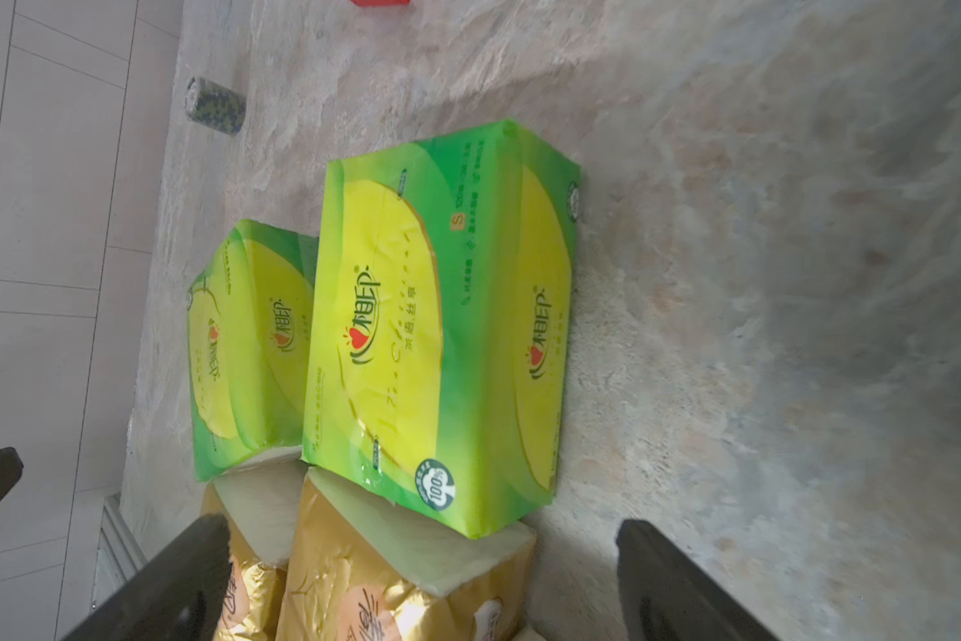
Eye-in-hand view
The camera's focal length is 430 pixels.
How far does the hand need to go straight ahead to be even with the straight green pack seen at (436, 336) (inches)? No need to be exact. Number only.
3
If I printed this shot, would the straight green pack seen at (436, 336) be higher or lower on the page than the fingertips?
higher
